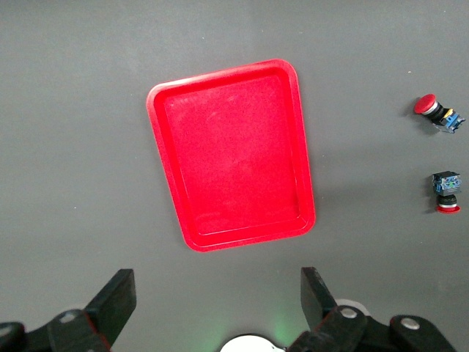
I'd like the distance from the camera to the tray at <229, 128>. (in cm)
53.2 cm.
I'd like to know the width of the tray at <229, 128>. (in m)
0.266 m.
